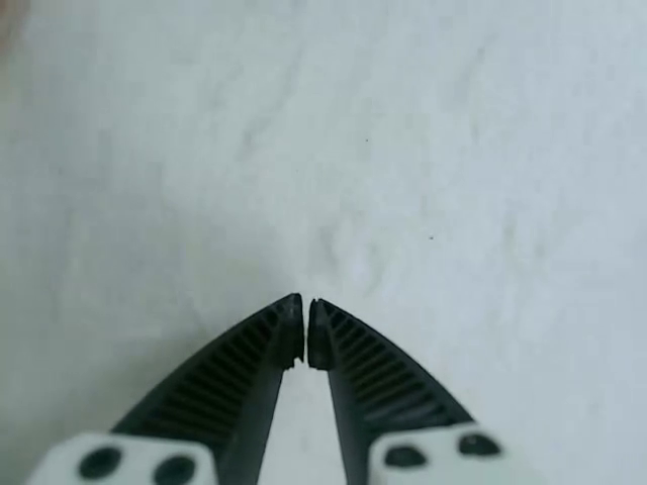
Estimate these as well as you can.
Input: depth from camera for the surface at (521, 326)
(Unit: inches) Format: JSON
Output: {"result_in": 6.4}
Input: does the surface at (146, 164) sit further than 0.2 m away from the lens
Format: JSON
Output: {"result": false}
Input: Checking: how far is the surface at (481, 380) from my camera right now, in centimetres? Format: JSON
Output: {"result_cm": 15.6}
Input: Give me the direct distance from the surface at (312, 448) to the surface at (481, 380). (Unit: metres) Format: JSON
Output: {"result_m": 0.061}
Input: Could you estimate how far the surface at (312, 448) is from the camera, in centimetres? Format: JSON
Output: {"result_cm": 14.1}
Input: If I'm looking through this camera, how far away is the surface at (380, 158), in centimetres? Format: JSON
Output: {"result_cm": 16.1}
